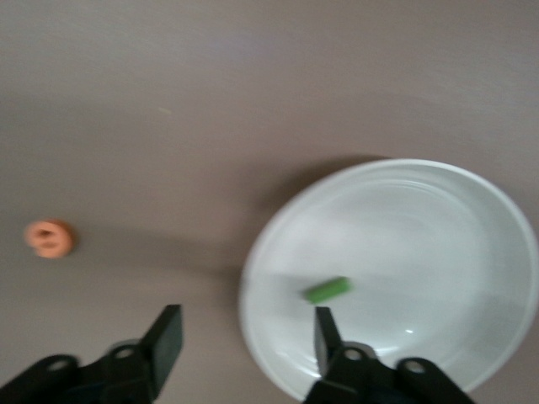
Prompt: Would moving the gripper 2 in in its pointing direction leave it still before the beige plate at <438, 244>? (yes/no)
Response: Yes.

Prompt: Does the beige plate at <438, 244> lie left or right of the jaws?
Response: Relative to my fingers, the beige plate at <438, 244> is on my right.

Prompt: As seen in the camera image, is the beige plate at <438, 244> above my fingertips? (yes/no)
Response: Yes.

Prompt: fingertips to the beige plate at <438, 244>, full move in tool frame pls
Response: Measured from the fingertips in the end effector's frame, the beige plate at <438, 244> lies 5.0 in right, 0.9 in up and 2.5 in forward.

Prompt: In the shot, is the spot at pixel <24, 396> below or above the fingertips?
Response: The spot at pixel <24, 396> appears below the fingertips in the shot.

